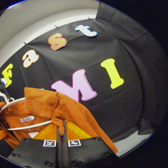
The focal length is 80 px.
the sweater seen at (74, 112) camera depth = 13.5 centimetres
measured depth of point (10, 72) = 64.0 centimetres
point (112, 107) z distance from camera = 67.1 centimetres
